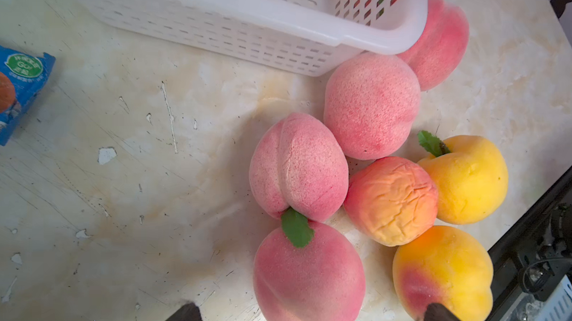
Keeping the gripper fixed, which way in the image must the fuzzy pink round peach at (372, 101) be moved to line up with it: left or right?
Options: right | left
left
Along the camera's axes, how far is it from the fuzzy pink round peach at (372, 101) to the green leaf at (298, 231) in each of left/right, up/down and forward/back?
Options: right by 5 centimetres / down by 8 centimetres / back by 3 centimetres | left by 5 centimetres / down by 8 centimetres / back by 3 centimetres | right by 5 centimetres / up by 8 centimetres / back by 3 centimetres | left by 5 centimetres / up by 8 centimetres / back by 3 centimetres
left by 5 centimetres / down by 8 centimetres / back by 3 centimetres
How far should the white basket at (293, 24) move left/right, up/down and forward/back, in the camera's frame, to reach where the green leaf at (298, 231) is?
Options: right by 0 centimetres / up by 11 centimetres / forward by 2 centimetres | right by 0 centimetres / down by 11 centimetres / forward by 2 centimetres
right by 0 centimetres / down by 11 centimetres / forward by 2 centimetres
